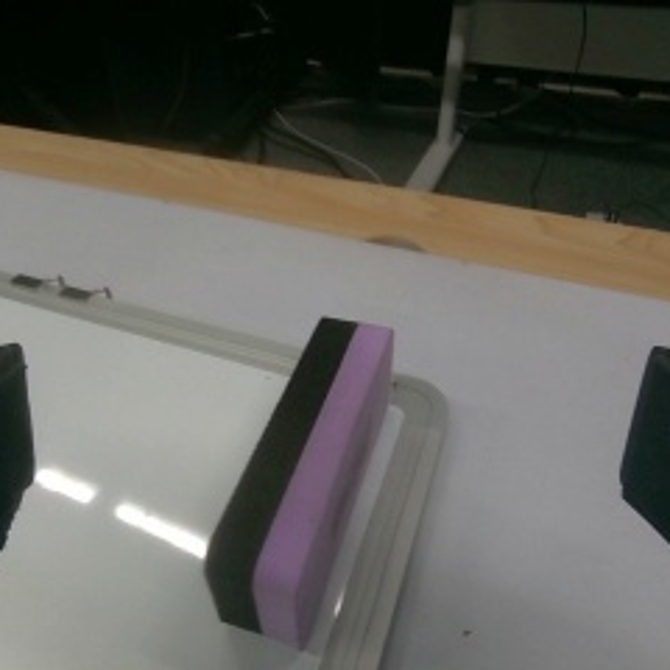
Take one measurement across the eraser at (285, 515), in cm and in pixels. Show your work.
Actual size ≈ 11.1 cm
Endpoints: (247, 629), (350, 322)
Size in pixels = √((350 - 247)² + (629 - 322)²) = 324 px
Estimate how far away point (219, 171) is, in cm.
48.2
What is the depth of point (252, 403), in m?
0.269
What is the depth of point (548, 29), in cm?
144.1
